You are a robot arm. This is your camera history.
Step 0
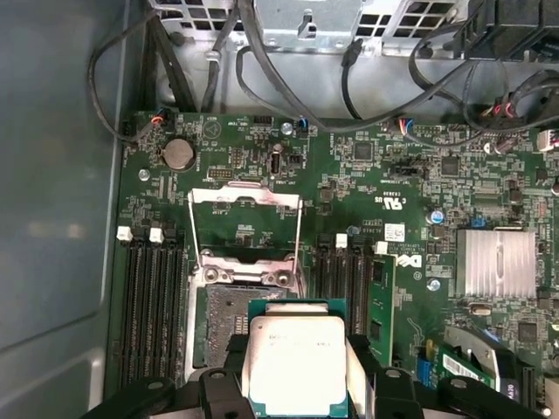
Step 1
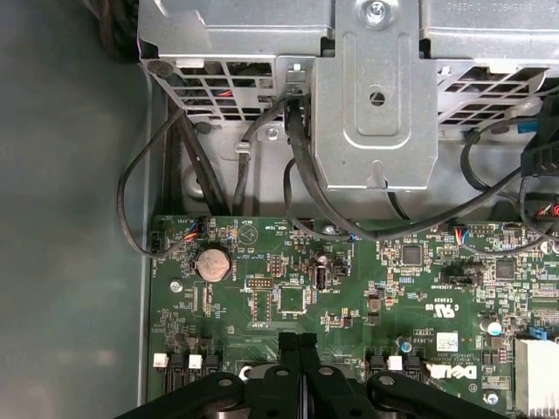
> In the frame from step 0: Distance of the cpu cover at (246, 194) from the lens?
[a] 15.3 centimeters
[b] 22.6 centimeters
b
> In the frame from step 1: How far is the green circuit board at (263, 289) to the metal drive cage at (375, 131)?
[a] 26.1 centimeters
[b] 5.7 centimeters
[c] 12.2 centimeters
c
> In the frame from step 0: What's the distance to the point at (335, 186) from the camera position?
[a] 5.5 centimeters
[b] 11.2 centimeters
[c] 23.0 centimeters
c
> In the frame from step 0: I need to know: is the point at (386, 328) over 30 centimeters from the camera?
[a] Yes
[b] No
b
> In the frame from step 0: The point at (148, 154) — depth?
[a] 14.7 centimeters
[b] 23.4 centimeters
b
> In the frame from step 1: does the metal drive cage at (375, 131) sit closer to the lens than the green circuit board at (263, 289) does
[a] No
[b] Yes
b
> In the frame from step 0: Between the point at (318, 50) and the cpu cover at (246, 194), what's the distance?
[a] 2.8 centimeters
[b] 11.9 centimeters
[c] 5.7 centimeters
b
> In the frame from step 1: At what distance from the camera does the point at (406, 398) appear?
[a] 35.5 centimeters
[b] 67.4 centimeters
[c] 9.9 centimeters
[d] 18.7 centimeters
c
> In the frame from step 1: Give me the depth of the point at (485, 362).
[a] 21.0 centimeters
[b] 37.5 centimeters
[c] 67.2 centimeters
a
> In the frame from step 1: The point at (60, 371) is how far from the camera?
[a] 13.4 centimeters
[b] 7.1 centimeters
a
